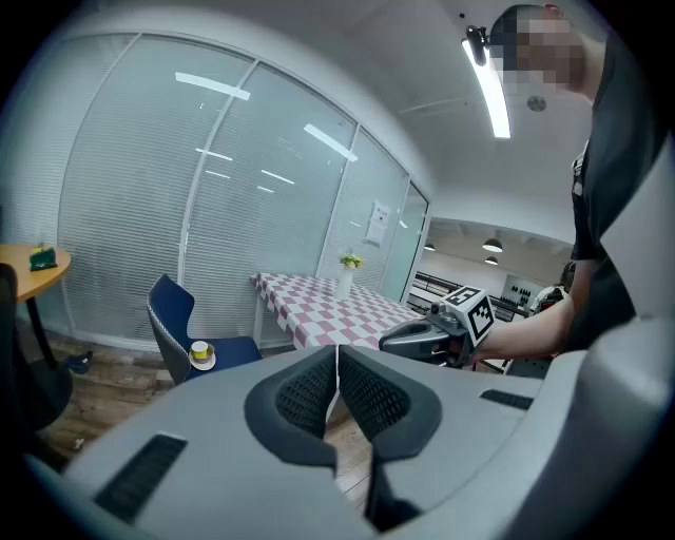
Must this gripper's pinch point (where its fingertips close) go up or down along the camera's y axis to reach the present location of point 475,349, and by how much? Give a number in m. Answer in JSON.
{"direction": "down", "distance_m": 0.082}

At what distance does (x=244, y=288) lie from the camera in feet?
3.847

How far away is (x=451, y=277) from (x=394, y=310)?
4071 millimetres

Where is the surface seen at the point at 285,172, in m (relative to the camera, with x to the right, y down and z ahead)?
(-0.439, -0.769, 1.136)

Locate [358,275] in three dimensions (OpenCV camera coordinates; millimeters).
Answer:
(230, 107, 1962)

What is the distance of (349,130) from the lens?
4.472 feet

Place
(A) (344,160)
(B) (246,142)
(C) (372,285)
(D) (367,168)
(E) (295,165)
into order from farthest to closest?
(C) (372,285)
(D) (367,168)
(A) (344,160)
(E) (295,165)
(B) (246,142)

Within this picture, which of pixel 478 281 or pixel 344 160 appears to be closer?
pixel 344 160

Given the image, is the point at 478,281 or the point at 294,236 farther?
the point at 478,281

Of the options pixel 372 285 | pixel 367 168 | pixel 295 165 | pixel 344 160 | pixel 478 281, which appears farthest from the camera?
pixel 478 281

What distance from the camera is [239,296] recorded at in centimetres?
116.6

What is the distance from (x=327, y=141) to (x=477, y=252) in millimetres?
4392

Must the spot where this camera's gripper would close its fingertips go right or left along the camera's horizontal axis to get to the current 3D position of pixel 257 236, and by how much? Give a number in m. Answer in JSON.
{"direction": "left", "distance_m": 0.646}

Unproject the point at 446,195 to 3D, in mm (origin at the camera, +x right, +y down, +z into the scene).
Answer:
(2070, -1389, 2579)

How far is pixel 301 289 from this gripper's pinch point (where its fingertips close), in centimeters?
103.3

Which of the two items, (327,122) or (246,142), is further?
(327,122)

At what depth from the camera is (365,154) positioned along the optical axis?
5.139 feet

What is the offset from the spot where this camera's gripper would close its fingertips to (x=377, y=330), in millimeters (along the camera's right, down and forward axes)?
(184, 272, 659)

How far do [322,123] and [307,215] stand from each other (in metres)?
0.905

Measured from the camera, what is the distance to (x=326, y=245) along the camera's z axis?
5.109 ft

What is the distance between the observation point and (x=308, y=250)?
1.459 meters

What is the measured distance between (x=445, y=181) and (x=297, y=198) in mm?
2988

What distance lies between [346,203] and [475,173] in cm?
266.5

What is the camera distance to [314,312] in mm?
801

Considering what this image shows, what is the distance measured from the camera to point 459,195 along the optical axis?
7.824 feet

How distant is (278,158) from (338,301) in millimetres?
1188

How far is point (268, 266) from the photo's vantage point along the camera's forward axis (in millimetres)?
1260
